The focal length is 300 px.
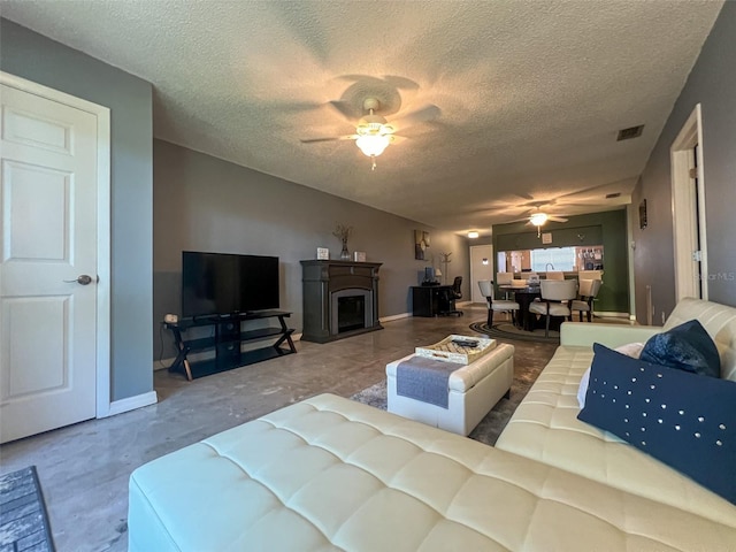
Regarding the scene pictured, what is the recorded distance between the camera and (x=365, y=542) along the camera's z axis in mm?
632

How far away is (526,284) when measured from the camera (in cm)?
659

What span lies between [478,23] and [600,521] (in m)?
2.37

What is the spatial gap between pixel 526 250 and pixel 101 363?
8796 mm

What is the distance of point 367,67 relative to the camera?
2.17 m

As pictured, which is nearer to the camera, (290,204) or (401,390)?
(401,390)

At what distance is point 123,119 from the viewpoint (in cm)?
230

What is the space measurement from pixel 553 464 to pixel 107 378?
108 inches

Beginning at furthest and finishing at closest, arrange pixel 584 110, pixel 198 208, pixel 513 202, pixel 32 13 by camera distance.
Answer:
pixel 513 202
pixel 198 208
pixel 584 110
pixel 32 13

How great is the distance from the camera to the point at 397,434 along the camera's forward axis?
109cm

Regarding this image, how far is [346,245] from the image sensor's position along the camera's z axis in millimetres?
5637

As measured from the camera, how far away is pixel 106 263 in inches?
86.3

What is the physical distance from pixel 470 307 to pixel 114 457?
30.4ft

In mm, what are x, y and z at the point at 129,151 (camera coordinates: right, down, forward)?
(-1829, -957, 2322)

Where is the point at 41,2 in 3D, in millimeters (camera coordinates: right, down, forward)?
(-1856, -1555, 1725)

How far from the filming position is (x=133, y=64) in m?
2.21

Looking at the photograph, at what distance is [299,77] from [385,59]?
667 millimetres

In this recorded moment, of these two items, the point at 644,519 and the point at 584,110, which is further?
the point at 584,110

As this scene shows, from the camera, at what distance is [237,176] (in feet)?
13.3

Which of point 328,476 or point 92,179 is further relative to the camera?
point 92,179

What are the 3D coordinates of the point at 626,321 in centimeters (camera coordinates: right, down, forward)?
(540, 95, 633)

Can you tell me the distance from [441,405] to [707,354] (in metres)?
1.16

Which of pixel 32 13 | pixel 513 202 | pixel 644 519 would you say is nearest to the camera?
pixel 644 519
